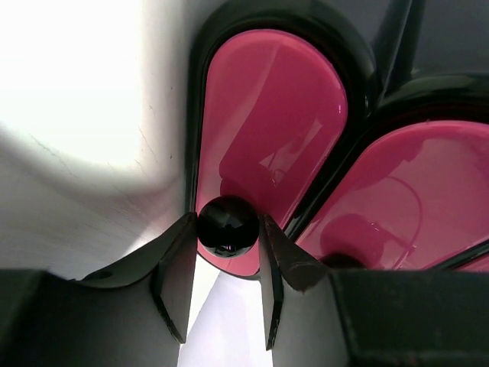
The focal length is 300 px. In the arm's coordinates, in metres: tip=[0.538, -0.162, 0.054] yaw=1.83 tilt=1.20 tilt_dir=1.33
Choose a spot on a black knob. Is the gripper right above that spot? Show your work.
Black knob: pixel (228, 219)
Spot straight below the gripper: (170, 193)
Error right in the image ≈ -0.002 m
Error up in the image ≈ 0.014 m (as if seen from straight overhead; perspective puts the point's pixel below the landing spot)
Image right, in the arm's axes = (cos(yaw), sin(yaw)) = (cos(1.83), sin(1.83)) = (-0.256, 0.967)
Image up, in the arm's axes = (-sin(yaw), cos(yaw)) = (-0.967, -0.256)
Move = error right × image right + error up × image up = -0.002 × (-0.256, 0.967) + 0.014 × (-0.967, -0.256) = (-0.013, -0.006) m
Goal = tip + move = (0.538, -0.162) + (-0.013, -0.006) = (0.525, -0.168) m
Length of the move = √((-0.013)² + (-0.006)²) = 0.014 m
Lined up (within 0.02 m)? 0.014 < 0.02, so yes
